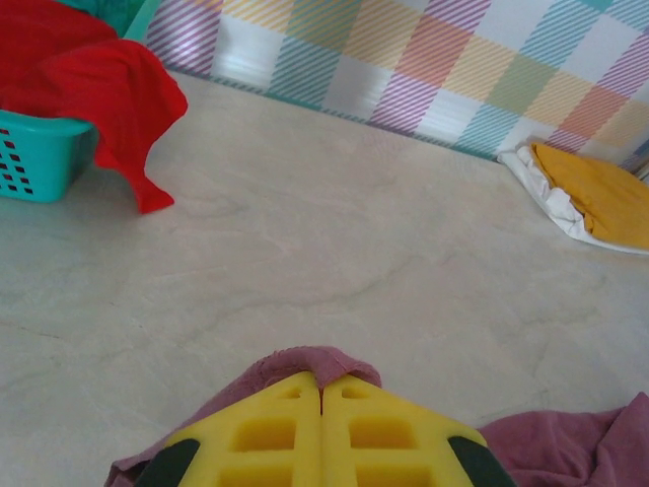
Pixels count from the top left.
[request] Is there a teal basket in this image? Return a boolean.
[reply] true
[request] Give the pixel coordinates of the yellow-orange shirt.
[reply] column 599, row 198
